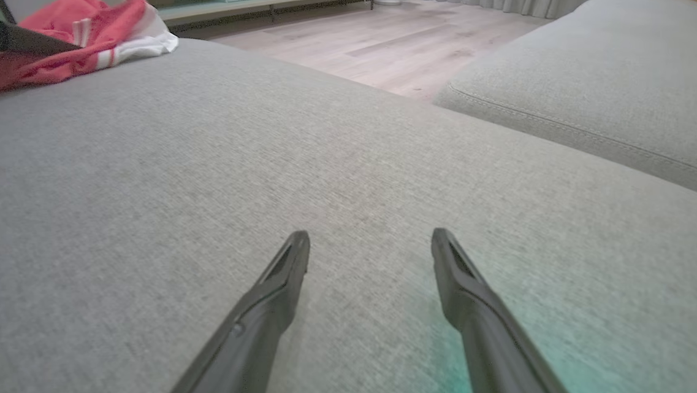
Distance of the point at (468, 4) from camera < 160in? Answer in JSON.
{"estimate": true}
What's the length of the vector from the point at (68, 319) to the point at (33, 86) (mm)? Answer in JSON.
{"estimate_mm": 308}
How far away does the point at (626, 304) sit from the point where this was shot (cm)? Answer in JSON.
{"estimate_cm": 10.0}
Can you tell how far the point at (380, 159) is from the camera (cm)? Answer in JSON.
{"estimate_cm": 17.5}
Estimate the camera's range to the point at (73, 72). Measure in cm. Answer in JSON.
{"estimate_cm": 30.6}
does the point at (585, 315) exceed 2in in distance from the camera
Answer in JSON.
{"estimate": true}
